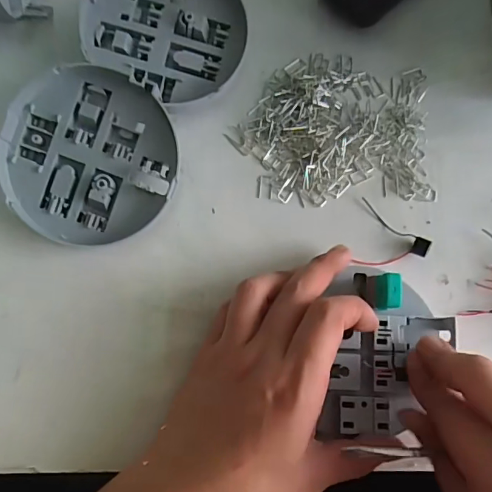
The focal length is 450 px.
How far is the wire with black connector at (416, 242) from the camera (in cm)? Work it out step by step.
Edge pixels: (361, 197), (426, 255)
True span: about 5.6 cm
Apparent span = sqrt((426 - 361)^2 + (255 - 197)^2) = 87 px
Depth = focal length * true span / apparent span = 450 * 5.6 / 87 = 29.0 cm
